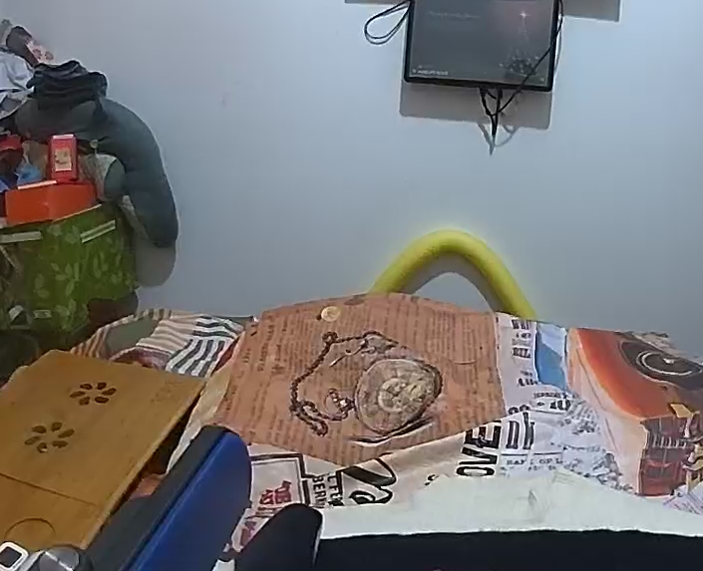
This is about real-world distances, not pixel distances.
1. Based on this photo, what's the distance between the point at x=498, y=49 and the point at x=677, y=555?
136 centimetres or so.
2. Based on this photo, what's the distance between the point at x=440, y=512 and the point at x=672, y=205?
140 centimetres or so.
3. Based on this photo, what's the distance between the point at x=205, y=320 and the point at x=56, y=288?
55 centimetres or so.
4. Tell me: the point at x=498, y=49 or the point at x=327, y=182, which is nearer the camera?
The point at x=498, y=49, I think.
